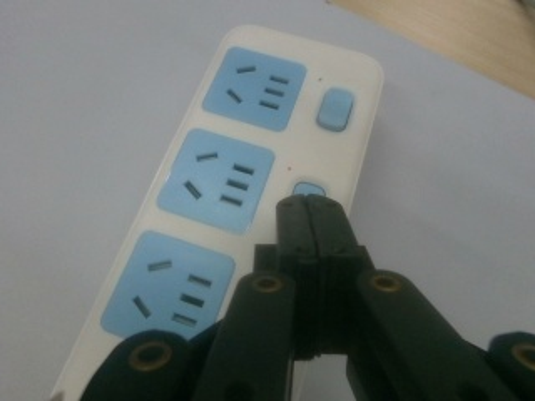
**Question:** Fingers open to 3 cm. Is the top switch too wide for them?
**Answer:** no

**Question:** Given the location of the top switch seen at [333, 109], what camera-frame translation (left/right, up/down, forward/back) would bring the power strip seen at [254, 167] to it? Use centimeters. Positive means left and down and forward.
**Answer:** -3.0, -2.4, 0.9

